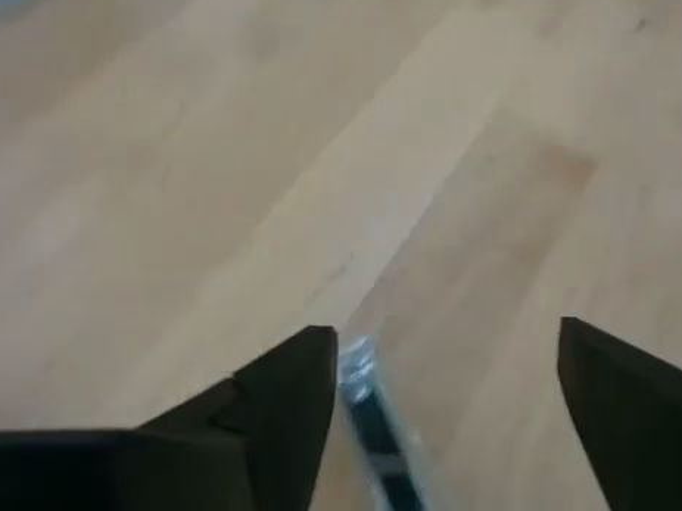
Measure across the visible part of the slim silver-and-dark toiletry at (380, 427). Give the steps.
True size ≈ 1.5 cm
Endpoints: (355, 437), (398, 422)
Apparent size = √((398 - 355)² + (437 - 422)²) = 46 px
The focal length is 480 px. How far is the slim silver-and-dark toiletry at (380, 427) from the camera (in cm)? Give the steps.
Distance = focal length · true size / apparent size = 480 · 1.5 / 46 = 15.7 cm
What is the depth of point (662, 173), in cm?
21.9
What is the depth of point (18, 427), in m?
0.14
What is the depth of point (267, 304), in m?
0.17
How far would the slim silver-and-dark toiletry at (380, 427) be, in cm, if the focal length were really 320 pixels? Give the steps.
Distance = focal length · true size / apparent size = 320 · 1.5 / 46 = 10.4 cm
